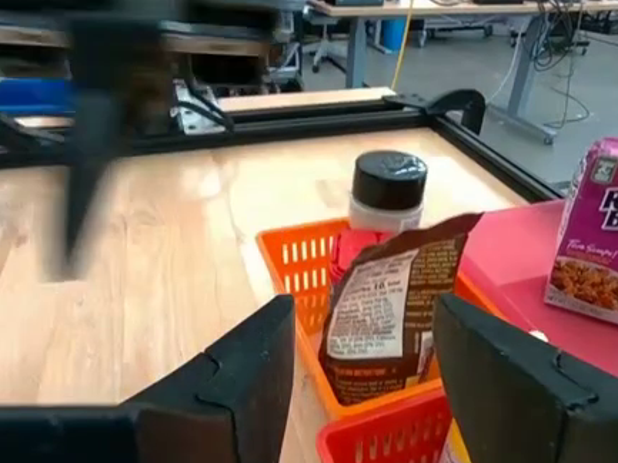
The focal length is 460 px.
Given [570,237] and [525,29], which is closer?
[570,237]

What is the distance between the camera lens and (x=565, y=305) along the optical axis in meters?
0.330

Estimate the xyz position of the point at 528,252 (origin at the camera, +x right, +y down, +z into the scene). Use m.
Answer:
(0.172, 0.017, 0.355)

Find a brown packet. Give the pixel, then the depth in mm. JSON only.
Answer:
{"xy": [390, 316], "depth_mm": 229}

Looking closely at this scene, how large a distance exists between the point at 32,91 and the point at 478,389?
2.465 metres

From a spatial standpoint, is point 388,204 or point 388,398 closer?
point 388,398

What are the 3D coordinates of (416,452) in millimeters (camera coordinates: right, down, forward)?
(52, 107, 220)

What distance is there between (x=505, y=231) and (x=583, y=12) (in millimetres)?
2675

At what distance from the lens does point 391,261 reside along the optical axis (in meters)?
0.214

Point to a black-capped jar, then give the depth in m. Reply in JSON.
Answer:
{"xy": [387, 188], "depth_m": 0.267}

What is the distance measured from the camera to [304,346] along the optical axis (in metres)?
0.234

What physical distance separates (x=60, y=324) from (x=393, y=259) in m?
0.243

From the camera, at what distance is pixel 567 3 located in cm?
234.8

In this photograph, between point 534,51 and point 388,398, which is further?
point 534,51

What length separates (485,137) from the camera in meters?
2.810

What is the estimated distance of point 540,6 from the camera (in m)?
2.328

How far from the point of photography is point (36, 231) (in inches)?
16.30

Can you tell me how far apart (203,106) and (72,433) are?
0.587m

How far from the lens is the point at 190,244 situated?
1.318 ft
